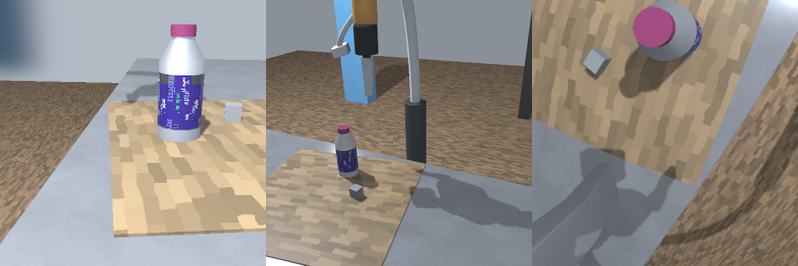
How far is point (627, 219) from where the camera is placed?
0.416m

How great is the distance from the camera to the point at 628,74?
32.0 centimetres

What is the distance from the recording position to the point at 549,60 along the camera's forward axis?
33.9 centimetres

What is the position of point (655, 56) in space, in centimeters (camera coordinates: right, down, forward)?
(-0.9, -6.6, 20.5)

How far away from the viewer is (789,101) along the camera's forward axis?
3.246ft

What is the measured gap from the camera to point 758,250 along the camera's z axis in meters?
1.329

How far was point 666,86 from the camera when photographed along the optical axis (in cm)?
31.5

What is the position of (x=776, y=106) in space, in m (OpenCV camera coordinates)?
(0.498, -0.116, 1.011)

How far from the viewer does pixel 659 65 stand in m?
0.307

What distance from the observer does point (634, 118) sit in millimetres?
341

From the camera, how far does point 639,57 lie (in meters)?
0.309

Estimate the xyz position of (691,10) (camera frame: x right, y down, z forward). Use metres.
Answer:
(0.029, -0.151, 0.274)
